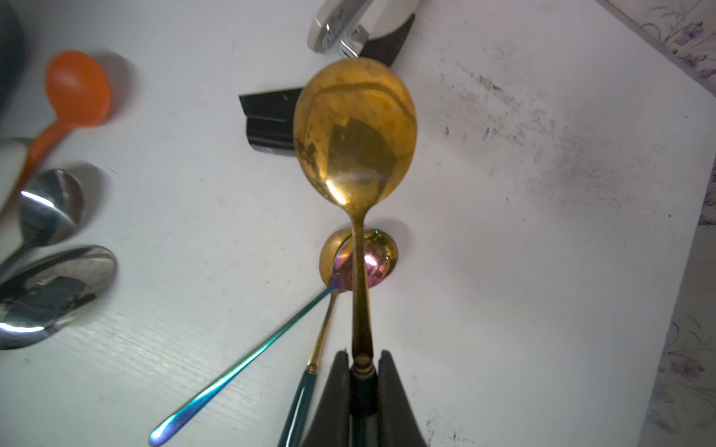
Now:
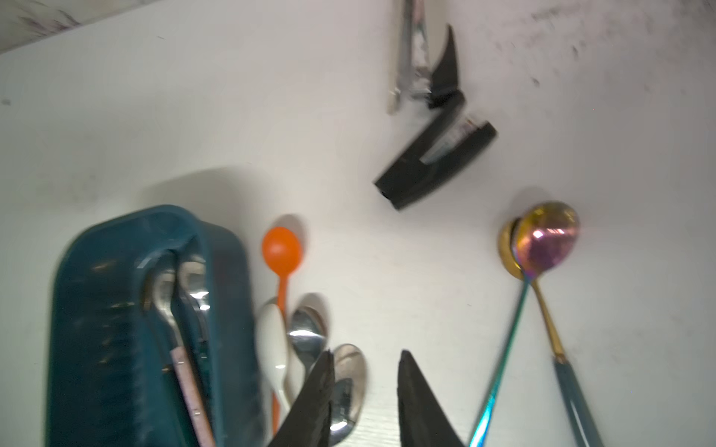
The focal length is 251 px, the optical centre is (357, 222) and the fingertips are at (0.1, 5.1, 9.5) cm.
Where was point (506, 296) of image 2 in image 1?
[304, 292]
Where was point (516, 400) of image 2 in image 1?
[253, 386]
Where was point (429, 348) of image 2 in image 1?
[200, 300]
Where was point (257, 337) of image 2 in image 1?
out of view
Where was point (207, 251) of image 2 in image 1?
out of view
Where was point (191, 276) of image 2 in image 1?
out of view
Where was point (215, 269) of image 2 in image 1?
out of view
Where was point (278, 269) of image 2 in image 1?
[59, 108]
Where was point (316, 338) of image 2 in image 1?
[55, 214]
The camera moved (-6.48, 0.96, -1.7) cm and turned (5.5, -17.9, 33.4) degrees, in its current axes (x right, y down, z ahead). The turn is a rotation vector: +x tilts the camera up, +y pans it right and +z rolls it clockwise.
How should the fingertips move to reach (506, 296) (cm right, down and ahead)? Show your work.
Same point in image 1: (304, 292)
Lens distortion: small
Without the rotation = (304, 292) rotated by (-5.5, 17.9, -33.4) degrees = (435, 314)
Disparity in x = 435 − 506 = -71 px
Pixels from centre = 435 − 357 = 78 px
Depth = (focal length × move right − pixels from centre × move ahead) / disparity = (251 × (-6.48) − 78 × (-1.7)) / (-71) = (-1626.48 − (-132.6)) / (-71) = -1493.88 / (-71) = 21.0 cm
Right of the camera ≈ 12.4 cm
Down from the camera ≈ 5.8 cm
From the fingertips = (right, down, depth) − fingertips = (12.4, 5.8, 21.0) − (0.1, 5.1, 9.5) = (12.3, 0.7, 11.5) cm
Between the fingers? no
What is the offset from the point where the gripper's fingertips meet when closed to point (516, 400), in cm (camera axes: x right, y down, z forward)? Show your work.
Same point in image 1: (253, 386)
Lens distortion: small, but non-square pixels can throw off triangulation
Depth by eye ≈ 19.2 cm
Right of the camera ≈ 12.2 cm
Down from the camera ≈ 12.8 cm
From the fingertips = (right, down, depth) − fingertips = (12.2, 12.8, 19.2) − (0.1, 5.1, 9.5) = (12.1, 7.7, 9.7) cm
Between the fingers? no
